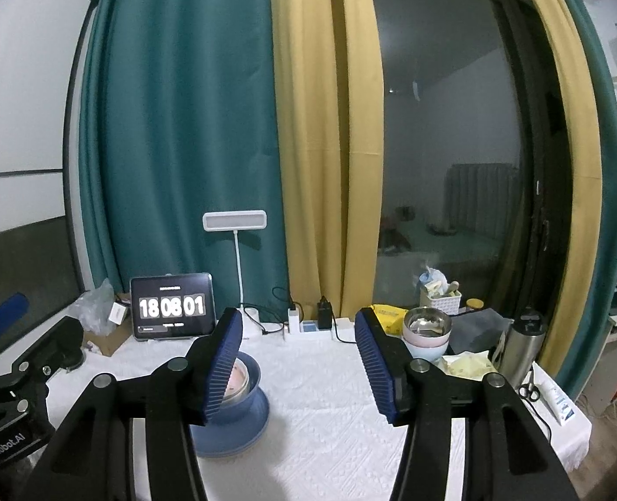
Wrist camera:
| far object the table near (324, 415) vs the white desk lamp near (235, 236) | white desk lamp |
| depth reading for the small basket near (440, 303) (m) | 0.64 |
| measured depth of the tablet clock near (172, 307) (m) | 0.67 |
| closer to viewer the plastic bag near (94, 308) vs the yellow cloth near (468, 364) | yellow cloth |
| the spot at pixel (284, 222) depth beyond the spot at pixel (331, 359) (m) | 0.10 |
